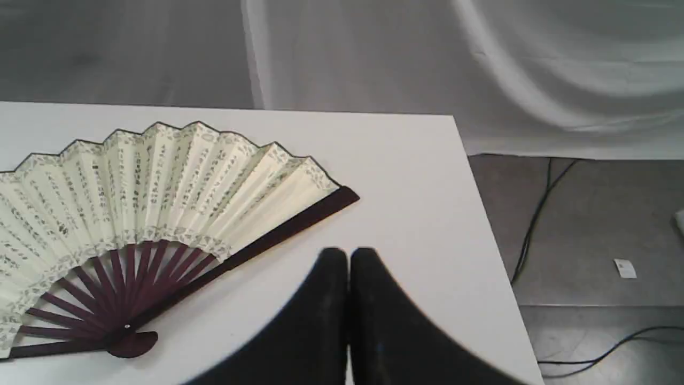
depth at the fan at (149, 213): 0.59 m
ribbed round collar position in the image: ribbed round collar not visible
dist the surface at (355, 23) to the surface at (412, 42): 0.19 m
